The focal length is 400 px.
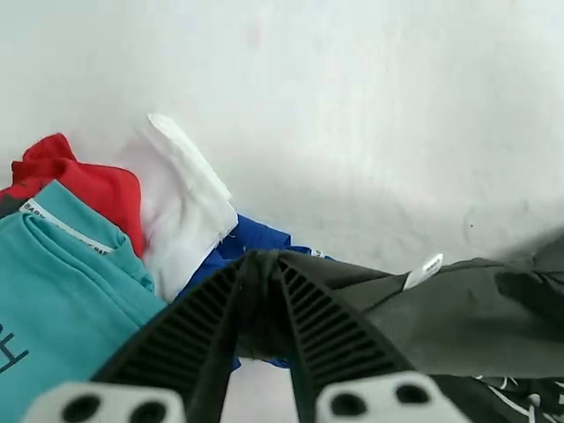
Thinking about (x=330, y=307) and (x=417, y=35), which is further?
(x=417, y=35)

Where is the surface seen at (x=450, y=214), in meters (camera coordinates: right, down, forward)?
(0.121, 0.002, 0.285)

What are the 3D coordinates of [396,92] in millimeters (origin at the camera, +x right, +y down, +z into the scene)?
(86, -89, 300)

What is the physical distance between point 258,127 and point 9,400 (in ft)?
0.808

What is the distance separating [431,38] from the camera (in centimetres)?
29.9

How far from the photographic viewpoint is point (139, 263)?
0.278 meters

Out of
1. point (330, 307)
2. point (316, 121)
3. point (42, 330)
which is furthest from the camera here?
point (316, 121)

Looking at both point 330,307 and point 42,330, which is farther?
point 42,330

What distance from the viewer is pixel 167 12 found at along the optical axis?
1.123 ft

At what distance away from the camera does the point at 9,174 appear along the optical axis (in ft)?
1.175

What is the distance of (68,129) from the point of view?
351 mm

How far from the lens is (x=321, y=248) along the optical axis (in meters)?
0.301

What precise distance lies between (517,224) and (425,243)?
0.063 meters

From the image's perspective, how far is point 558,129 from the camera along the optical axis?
0.277 m

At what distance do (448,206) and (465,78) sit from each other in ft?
0.310

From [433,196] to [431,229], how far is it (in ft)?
0.077

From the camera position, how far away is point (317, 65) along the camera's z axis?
12.32 inches

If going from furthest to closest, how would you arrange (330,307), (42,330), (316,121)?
(316,121), (42,330), (330,307)

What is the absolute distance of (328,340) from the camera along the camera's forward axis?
0.091 metres

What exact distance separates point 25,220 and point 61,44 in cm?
20.4

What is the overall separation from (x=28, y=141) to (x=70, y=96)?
0.186ft

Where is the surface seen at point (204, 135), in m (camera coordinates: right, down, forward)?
(-0.063, -0.062, 0.326)
